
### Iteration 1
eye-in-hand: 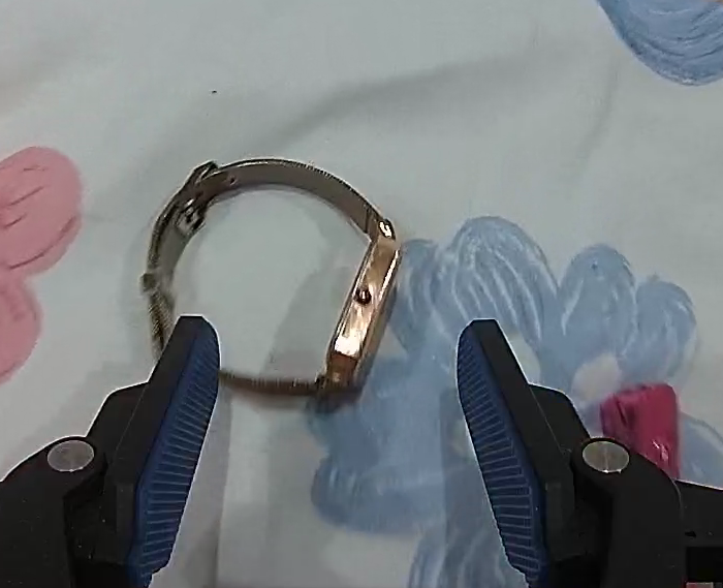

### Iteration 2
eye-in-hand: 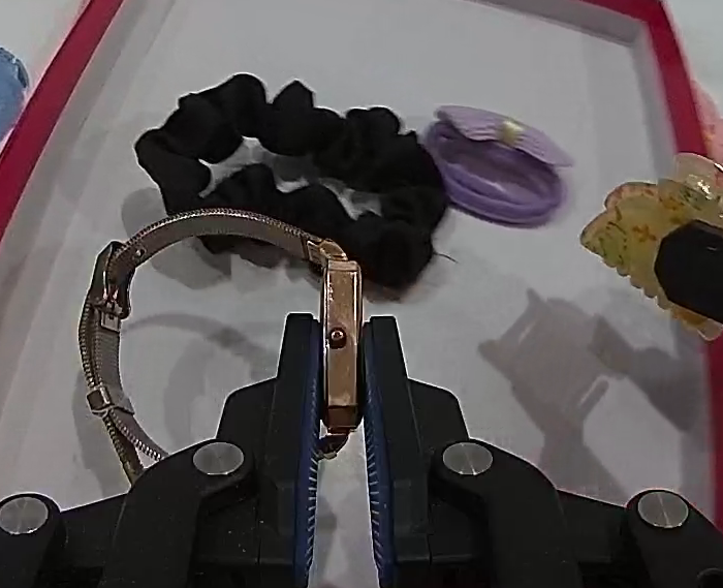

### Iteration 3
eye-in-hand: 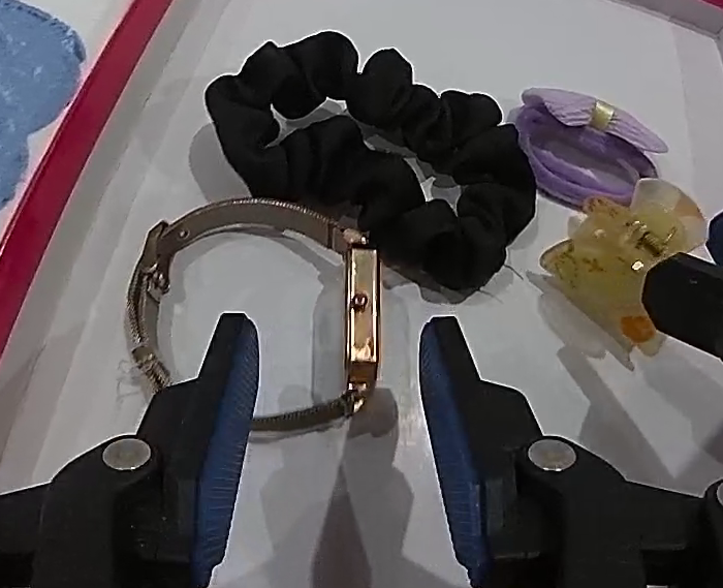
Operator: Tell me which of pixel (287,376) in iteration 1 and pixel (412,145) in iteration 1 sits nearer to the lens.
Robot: pixel (287,376) in iteration 1
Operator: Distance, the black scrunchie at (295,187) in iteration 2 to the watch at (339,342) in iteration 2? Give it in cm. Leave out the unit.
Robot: 8.1
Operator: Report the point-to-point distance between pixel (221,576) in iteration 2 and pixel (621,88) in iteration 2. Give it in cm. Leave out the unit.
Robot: 23.7
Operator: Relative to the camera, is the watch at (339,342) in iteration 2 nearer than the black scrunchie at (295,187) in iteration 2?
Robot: yep
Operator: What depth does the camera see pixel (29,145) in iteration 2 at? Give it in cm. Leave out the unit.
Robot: 15.8
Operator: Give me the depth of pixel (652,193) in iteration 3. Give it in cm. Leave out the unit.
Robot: 15.8
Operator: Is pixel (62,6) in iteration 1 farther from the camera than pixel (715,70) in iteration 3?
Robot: nope
